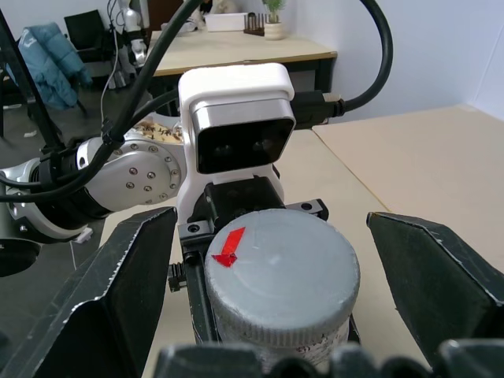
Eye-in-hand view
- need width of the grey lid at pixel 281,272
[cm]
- 4.2 cm.
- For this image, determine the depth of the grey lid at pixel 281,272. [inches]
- 3.4 in.
